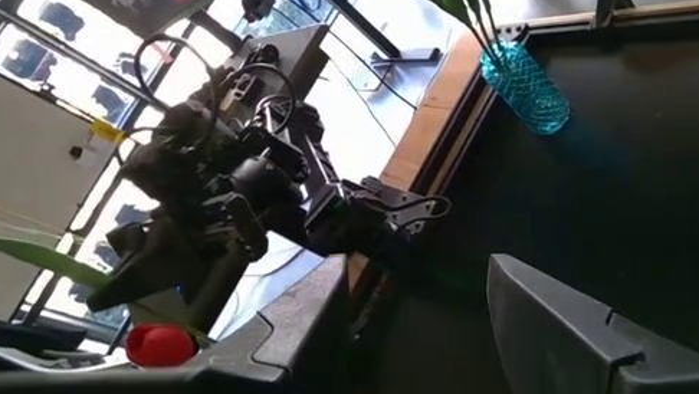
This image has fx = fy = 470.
Q: Please tell me the depth of point <453, 357> as seen from the camera.
A: Roughly 51.8cm
Q: Please tell me the depth of point <617, 360> as seen from the camera.
A: Roughly 5.9cm
Q: Please tell me the depth of point <528, 200> as seen from the camera.
A: Roughly 54.3cm
Q: Please tell me the depth of point <456, 227> as seen from the camera.
A: Roughly 60.8cm
